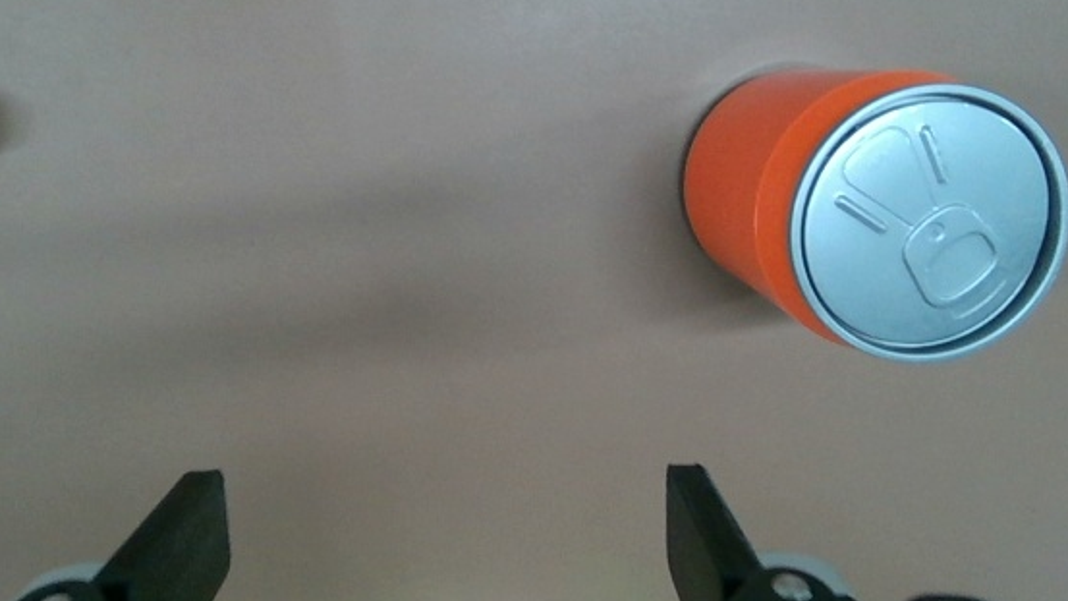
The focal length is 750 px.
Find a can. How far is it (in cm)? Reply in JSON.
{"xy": [893, 203], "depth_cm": 42.5}
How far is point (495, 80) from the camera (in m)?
0.602
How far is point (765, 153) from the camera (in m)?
0.466
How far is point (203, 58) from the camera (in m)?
0.593
